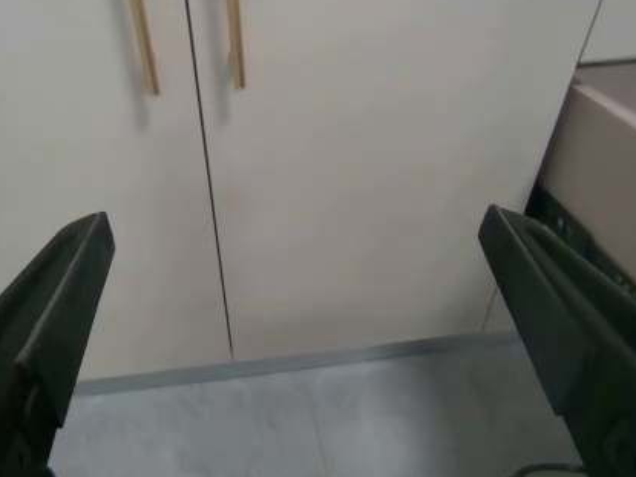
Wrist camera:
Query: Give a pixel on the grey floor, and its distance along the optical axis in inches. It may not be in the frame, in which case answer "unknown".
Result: (279, 442), 31.0 in
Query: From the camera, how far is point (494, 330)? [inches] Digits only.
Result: 33.3
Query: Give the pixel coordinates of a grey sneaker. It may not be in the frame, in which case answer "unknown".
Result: unknown
